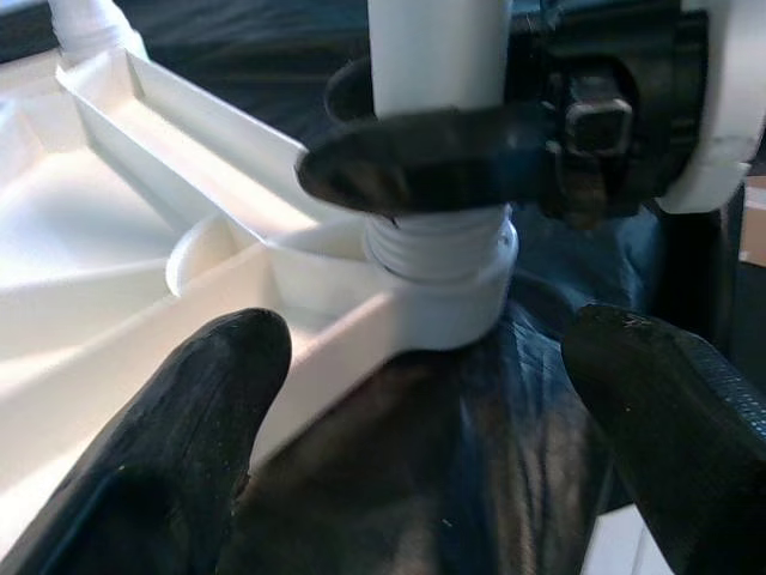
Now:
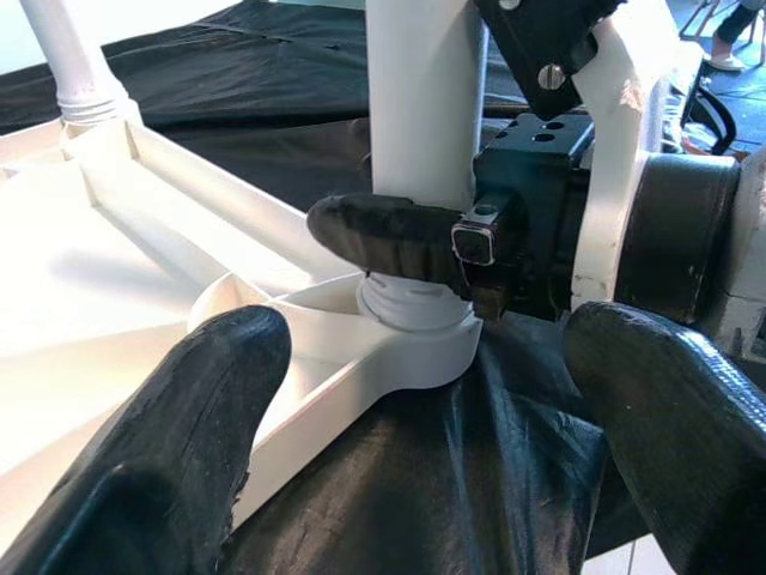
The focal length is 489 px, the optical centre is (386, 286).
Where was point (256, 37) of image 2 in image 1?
out of view
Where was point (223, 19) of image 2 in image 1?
out of view
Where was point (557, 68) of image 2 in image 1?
out of view
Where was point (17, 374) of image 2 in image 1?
out of view
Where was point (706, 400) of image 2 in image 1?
on the gripper
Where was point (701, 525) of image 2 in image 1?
on the gripper
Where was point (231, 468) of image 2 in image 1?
on the gripper
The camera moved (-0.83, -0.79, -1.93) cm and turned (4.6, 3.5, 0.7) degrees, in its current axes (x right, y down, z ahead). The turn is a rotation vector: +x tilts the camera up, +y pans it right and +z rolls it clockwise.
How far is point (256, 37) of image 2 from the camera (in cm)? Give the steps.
Same point in image 1: out of view, so can't triangulate
Depth by eye ≈ 62.0 cm
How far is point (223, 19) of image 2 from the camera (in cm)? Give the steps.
Same point in image 1: out of view, so can't triangulate
Depth by eye ≈ 71.0 cm
